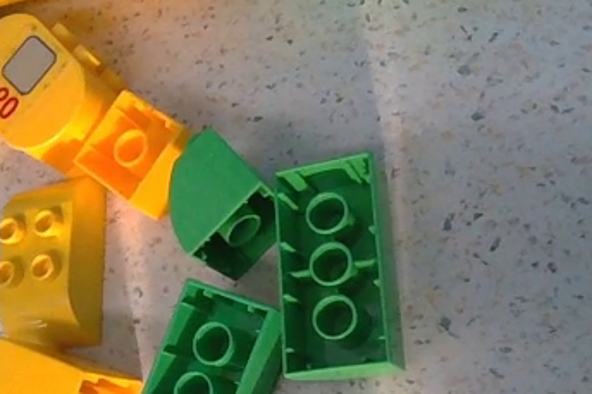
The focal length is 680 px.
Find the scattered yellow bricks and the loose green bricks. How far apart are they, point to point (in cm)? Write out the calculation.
Scattered yellow bricks: pixel (49, 265), depth: about 22.7 cm
Loose green bricks: pixel (336, 265), depth: about 20.7 cm
Difference in the image plane: about 9.7 cm
Depth difference = 22.7 - 20.7 = 2.0 cm
Distance = sqrt(difference in the image plane^2 + depth difference^2) = sqrt(9.7^2 + 2.0^2) = 9.9 cm
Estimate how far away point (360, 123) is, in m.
0.228
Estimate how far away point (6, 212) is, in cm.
24.5
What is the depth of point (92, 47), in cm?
27.5
